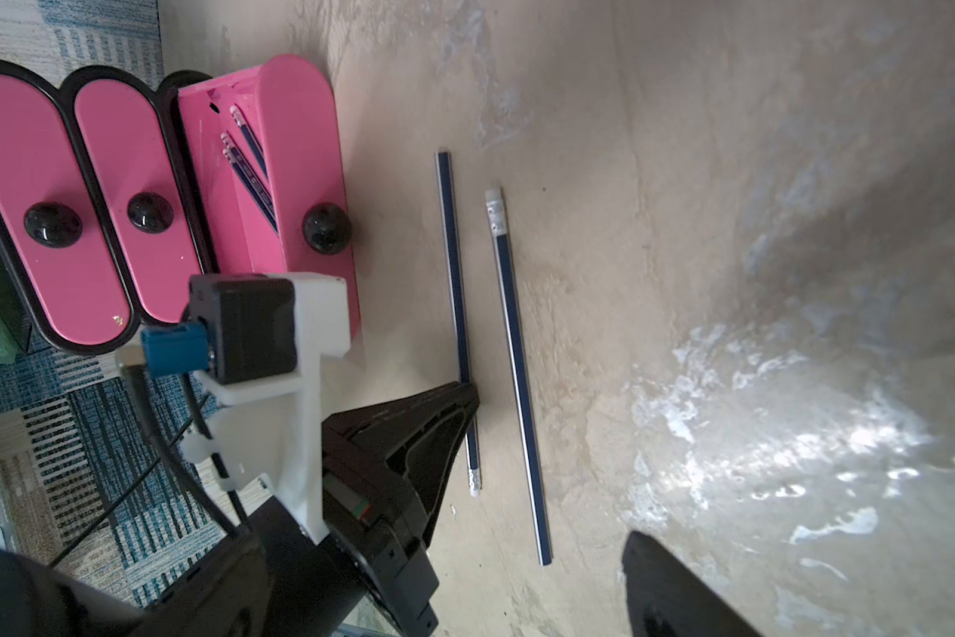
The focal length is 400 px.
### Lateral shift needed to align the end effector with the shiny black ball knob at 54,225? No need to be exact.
Left 28cm

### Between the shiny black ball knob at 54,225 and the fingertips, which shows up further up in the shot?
The shiny black ball knob at 54,225

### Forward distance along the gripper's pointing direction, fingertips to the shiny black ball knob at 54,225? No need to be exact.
22cm

